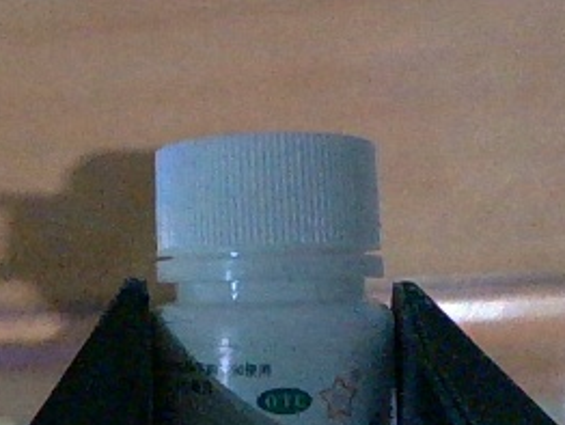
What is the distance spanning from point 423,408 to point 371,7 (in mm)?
211

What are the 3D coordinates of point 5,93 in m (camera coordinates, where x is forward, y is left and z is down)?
(0.273, 0.091, -0.039)

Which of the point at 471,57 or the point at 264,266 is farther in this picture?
the point at 471,57

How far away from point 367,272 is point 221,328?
0.018 metres

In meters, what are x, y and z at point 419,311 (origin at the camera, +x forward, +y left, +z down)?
(0.097, -0.015, 0.011)

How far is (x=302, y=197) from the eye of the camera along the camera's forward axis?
9.2 centimetres

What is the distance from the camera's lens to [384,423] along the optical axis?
95mm

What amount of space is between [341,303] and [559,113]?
181 mm

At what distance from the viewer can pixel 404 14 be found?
10.99 inches

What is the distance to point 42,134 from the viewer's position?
26.2 cm

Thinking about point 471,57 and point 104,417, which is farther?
point 471,57

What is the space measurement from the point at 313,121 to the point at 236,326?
17.4cm

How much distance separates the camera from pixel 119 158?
0.254 metres

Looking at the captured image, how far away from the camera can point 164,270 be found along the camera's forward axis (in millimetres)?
96

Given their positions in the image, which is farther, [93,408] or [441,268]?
[441,268]

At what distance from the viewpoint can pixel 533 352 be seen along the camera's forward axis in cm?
23.9

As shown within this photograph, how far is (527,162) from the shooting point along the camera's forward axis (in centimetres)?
24.5

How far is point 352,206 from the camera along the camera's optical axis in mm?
95

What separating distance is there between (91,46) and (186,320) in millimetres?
210

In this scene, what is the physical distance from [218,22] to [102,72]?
4.3cm

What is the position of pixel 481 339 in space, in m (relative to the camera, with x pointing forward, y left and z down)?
(0.229, -0.050, 0.032)
